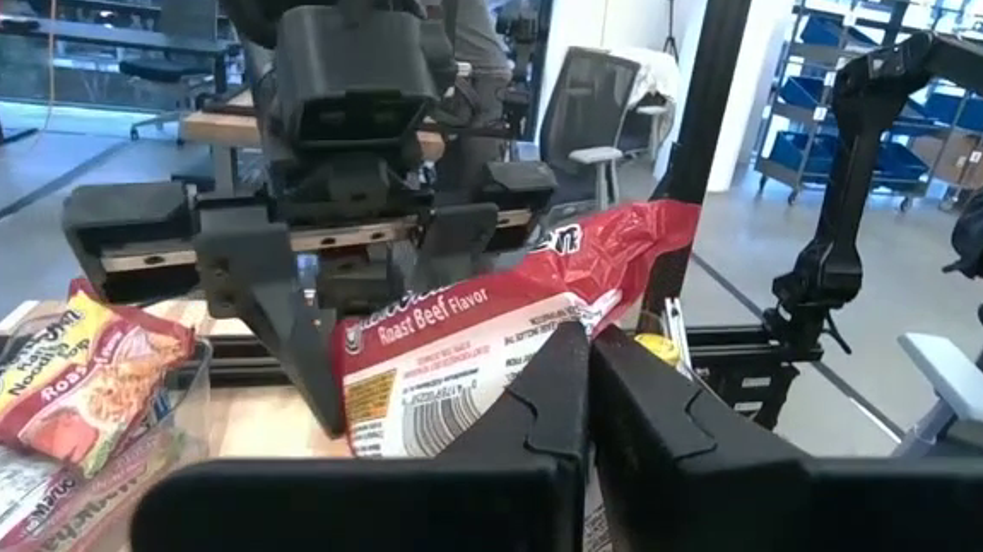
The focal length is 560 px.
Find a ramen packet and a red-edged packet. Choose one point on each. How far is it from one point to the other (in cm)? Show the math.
Ramen packet: at (76, 383), depth ≈ 39.0 cm
Red-edged packet: at (431, 356), depth ≈ 12.4 cm
Offset in the image plane ≈ 31.5 cm
Depth offset = 39.0 - 12.4 = 26.6 cm
Total distance = √(offset in the image plane² + depth offset²) = √(31.5² + 26.6²) = 41.2 cm
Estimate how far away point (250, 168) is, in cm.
211.1
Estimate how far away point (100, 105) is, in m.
4.07
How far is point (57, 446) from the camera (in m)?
0.37
